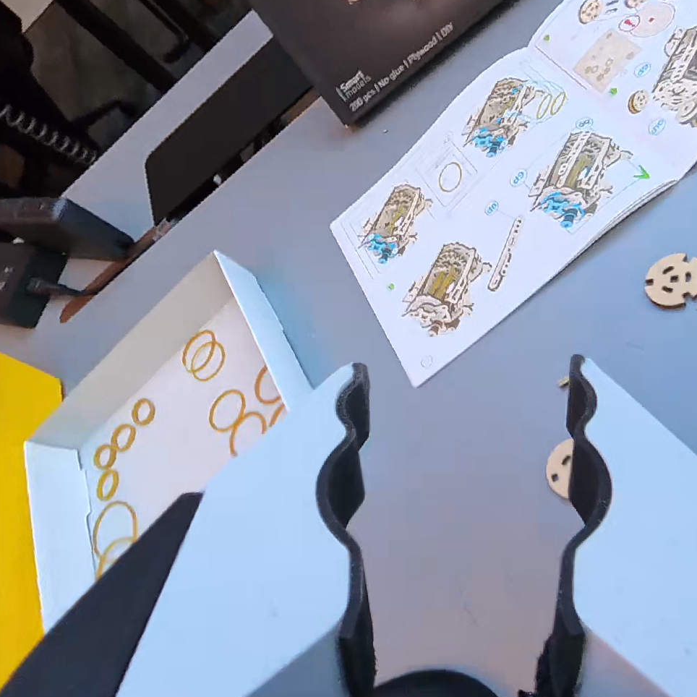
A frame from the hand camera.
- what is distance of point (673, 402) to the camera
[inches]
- 8.1 inches
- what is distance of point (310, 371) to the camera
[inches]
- 13.5 inches
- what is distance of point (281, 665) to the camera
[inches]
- 2.6 inches
